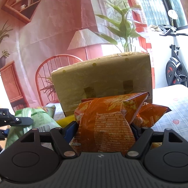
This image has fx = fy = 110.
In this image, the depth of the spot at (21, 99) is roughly 716 millimeters.
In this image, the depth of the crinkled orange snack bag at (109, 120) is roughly 103 millimeters.
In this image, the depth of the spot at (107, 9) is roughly 572 millimeters.
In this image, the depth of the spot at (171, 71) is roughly 1181 millimeters.
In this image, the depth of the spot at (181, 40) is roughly 913 millimeters.
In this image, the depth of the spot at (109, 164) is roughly 46 millimeters.
